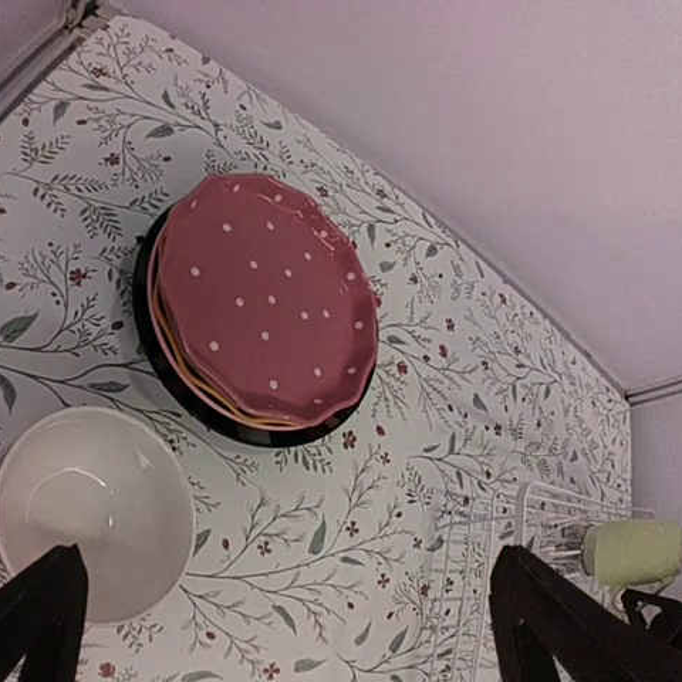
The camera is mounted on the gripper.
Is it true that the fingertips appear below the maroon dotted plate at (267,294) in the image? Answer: Yes.
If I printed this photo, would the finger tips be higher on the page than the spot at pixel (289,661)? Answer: Yes.
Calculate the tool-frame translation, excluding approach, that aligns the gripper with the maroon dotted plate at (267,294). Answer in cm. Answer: Aligning the claw with the maroon dotted plate at (267,294) in the end effector's frame takes 1.5 centimetres left and 3.8 centimetres down.
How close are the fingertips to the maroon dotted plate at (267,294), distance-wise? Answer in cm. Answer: The fingertips are 27.1 centimetres from the maroon dotted plate at (267,294).
